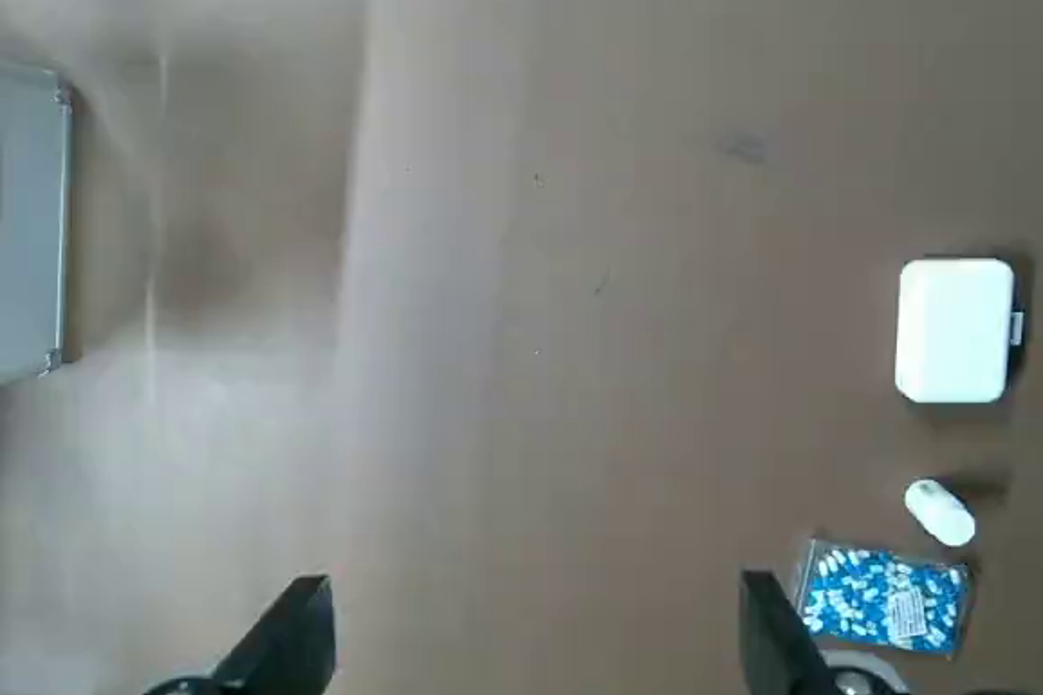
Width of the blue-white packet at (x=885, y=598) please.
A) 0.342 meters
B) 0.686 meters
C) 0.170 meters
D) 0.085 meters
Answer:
D
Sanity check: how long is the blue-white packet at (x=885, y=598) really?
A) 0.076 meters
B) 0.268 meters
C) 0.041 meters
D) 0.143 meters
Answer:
D
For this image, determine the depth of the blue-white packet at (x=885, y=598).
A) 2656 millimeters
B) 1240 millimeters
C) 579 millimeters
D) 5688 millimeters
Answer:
C
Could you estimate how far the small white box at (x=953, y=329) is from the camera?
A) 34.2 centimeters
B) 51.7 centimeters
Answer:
B
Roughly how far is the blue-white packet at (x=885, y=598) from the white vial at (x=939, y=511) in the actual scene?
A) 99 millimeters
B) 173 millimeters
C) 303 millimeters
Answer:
A
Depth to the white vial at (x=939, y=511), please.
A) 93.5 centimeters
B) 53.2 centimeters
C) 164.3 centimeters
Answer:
B
